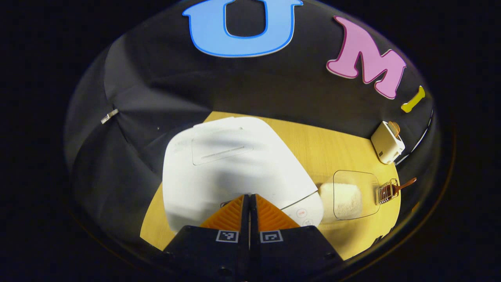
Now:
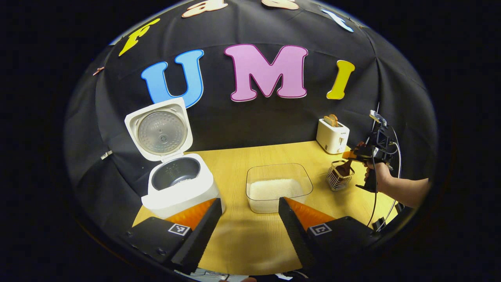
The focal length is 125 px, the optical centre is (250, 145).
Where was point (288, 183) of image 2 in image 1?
[353, 190]
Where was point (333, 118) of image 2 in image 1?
[397, 128]
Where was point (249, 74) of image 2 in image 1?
[360, 52]
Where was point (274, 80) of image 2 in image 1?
[379, 71]
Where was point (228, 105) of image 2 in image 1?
[317, 71]
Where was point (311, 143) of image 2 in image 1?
[367, 141]
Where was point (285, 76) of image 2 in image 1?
[388, 73]
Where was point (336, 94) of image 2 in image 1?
[407, 108]
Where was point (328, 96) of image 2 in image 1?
[402, 106]
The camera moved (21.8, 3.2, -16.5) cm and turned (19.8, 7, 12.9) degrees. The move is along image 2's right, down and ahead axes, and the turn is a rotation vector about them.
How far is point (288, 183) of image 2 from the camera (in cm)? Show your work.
Same point in image 1: (353, 190)
Lens distortion: too large to triangulate
Depth ≈ 45.0 cm
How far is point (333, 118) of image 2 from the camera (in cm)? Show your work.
Same point in image 1: (397, 128)
Lens distortion: too large to triangulate
Depth ≈ 56.5 cm
